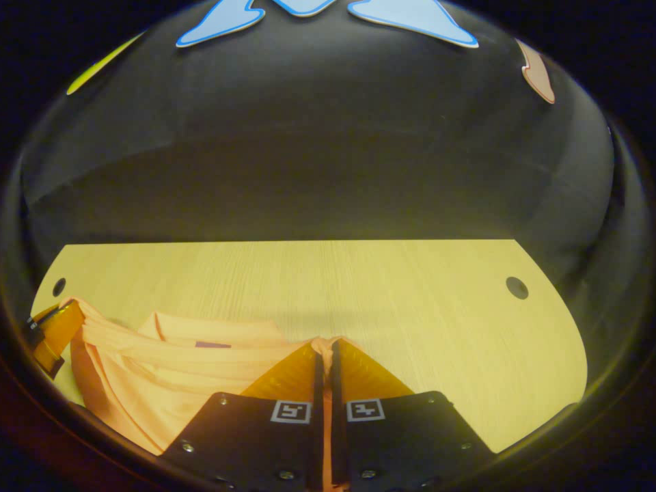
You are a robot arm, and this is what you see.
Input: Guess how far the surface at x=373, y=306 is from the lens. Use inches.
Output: about 9.1 inches
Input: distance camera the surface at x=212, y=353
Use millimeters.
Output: about 159 millimeters
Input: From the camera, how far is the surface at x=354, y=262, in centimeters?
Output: about 28.8 centimeters
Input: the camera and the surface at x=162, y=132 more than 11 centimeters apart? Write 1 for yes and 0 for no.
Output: 1
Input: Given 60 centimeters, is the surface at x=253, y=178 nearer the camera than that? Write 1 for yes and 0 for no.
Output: 1
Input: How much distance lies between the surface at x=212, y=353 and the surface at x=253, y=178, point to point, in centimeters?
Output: about 22.3 centimeters
